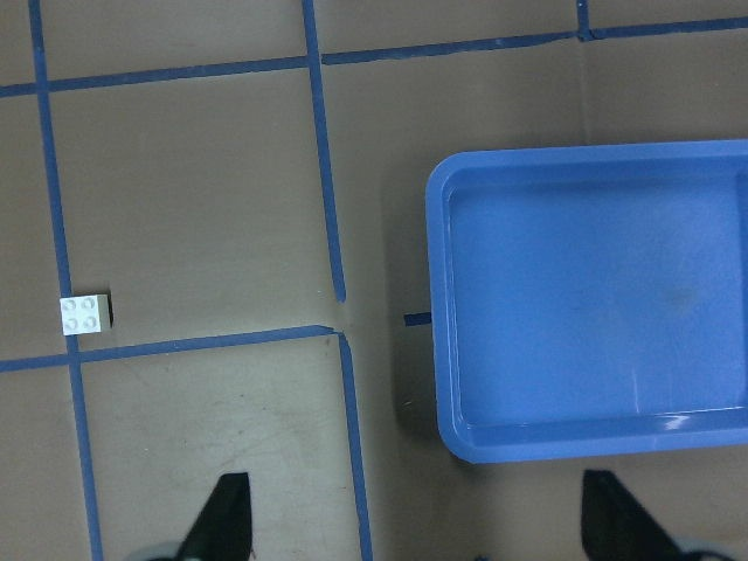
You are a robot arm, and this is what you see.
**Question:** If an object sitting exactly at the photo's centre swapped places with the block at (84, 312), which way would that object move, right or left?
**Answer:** Left

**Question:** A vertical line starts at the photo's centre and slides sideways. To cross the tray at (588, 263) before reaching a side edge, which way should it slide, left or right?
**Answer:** Right

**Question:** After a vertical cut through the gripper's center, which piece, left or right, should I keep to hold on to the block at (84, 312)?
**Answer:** Left

